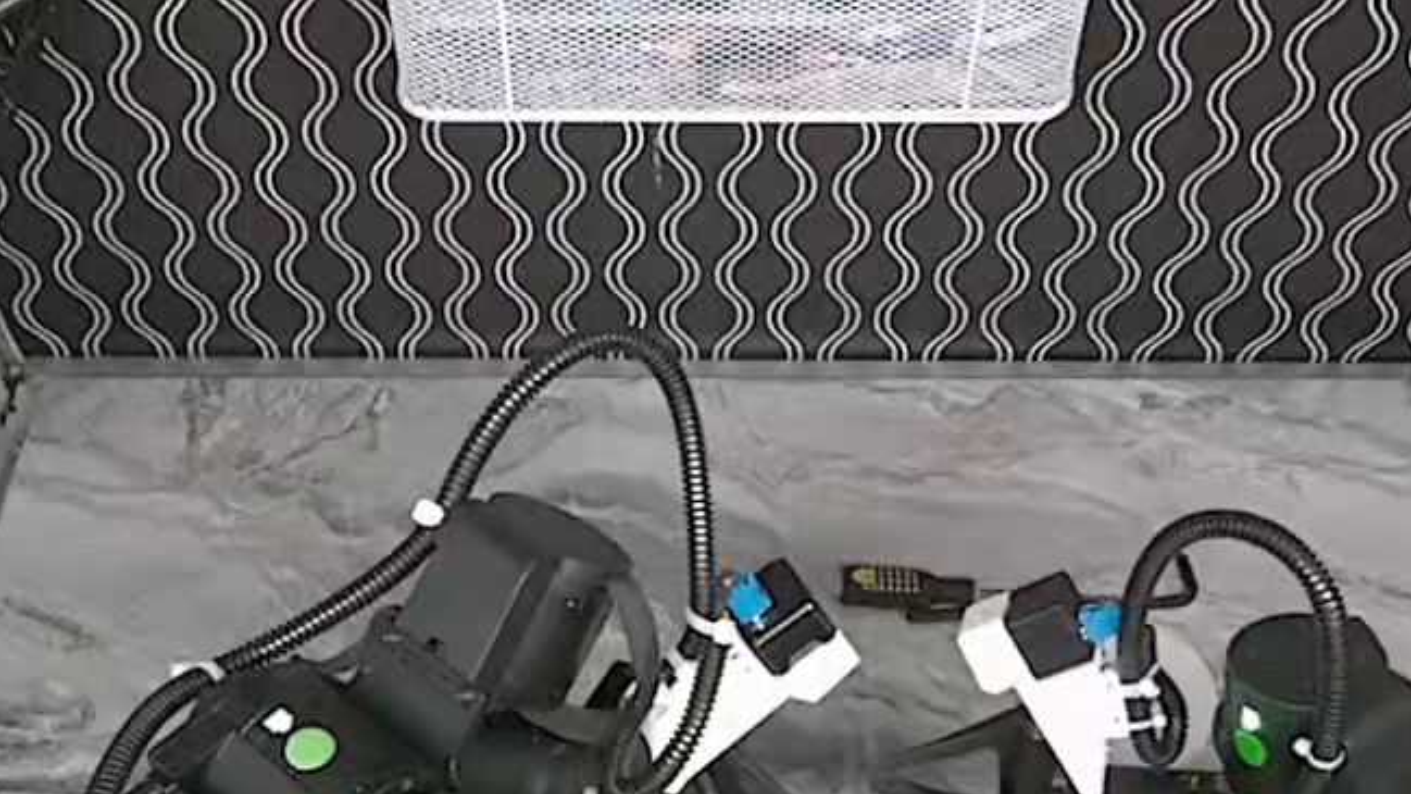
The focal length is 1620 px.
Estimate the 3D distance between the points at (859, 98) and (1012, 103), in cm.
8.8
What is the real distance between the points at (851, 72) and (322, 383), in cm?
49.7
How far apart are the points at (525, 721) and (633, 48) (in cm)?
52.3
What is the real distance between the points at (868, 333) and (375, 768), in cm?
80.7
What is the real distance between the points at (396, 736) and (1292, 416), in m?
0.862
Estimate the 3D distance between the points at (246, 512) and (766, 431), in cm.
37.6
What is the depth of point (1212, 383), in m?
1.225
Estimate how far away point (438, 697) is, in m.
0.545
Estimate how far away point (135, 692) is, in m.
1.045
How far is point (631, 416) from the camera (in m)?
1.203
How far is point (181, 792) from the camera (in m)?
0.497
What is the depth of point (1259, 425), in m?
1.193
